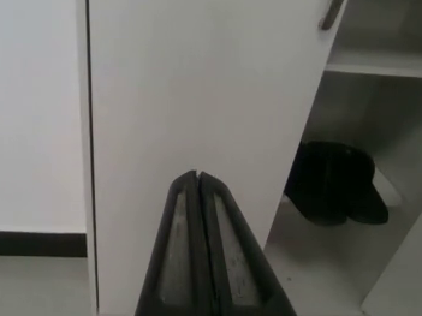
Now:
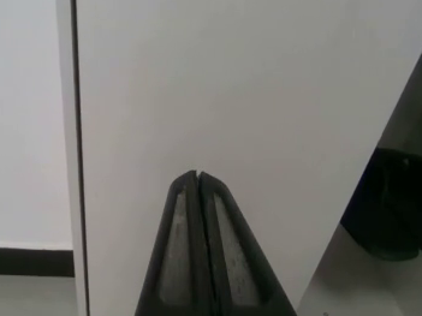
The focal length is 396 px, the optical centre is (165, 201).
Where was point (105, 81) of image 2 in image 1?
[117, 100]
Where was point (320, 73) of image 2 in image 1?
[259, 93]
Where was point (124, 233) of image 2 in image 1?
[128, 206]
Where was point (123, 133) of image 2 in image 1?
[128, 135]
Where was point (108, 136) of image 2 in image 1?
[118, 137]
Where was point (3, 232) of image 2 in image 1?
[21, 218]
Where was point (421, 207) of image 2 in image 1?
[354, 187]
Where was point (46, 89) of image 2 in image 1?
[60, 99]
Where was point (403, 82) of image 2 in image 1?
[315, 97]
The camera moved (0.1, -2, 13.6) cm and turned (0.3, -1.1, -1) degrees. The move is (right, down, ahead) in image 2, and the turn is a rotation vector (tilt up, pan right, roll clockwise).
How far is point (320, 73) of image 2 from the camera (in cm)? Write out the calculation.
Match in image 1: (259, 93)
Lens distortion: small
Without the rotation = (259, 93) rotated by (-0.3, 1.1, 1) degrees = (269, 96)
Shift in x = 269 - 320 = -51 px
Pixels from centre = 269 - 165 = 104 px
Depth = (focal length · move right - pixels from centre · move ahead) / shift = (396 · 0.1 - 104 · 13.6) / (-51) = (39.6 - 1414.4) / (-51) = -1374.8 / (-51) = 27.0 cm
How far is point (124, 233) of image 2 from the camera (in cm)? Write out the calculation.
Match in image 1: (128, 206)
Lens distortion: small
Without the rotation = (128, 206) rotated by (-0.3, 1.1, 1) degrees = (136, 207)
Shift in y = 207 - 233 = -26 px
Pixels from centre = 207 - 201 = 6 px
Depth = (focal length · move down - pixels from centre · move ahead) / shift = (396 · (-2) - 6 · 13.6) / (-26) = (-792 - 81.6) / (-26) = -873.6 / (-26) = 33.6 cm
